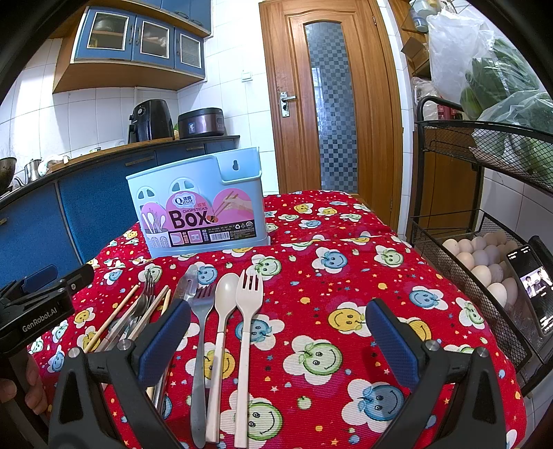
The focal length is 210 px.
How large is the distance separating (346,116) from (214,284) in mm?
1352

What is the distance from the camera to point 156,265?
0.25m

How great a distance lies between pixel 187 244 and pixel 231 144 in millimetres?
1285

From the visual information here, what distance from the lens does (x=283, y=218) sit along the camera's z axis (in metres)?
0.39

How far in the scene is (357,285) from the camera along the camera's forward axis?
0.615ft

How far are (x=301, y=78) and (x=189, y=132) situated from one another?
803 mm

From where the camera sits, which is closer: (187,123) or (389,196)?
(187,123)

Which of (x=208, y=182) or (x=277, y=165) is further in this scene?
(x=277, y=165)

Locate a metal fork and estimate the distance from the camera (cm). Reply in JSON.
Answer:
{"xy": [199, 345], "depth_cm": 14.7}

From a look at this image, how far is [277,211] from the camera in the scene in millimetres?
434

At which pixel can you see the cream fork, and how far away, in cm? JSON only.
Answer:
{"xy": [246, 345], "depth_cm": 13.9}

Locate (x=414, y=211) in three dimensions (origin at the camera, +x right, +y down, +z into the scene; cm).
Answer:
(30.3, -6.3, 39.5)

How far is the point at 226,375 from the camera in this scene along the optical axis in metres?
0.12

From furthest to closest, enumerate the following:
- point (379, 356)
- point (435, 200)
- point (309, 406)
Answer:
point (435, 200)
point (379, 356)
point (309, 406)

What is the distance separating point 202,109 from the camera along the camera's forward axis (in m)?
1.08

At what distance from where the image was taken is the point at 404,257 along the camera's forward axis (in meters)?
0.23

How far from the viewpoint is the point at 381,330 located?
3.40 inches

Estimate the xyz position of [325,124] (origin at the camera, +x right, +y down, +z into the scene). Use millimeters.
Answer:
(311, -747, 1203)

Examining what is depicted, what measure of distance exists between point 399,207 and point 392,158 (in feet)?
1.14
